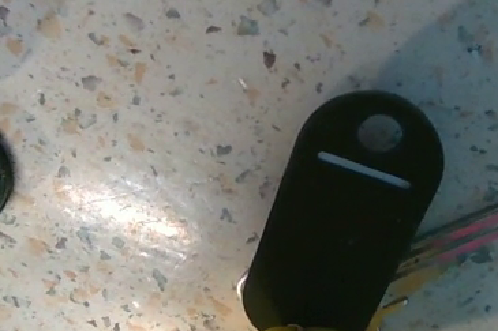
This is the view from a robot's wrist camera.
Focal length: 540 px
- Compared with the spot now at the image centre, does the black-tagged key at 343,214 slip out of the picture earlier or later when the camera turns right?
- Later
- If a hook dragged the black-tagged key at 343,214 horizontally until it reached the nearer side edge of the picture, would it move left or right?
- Right
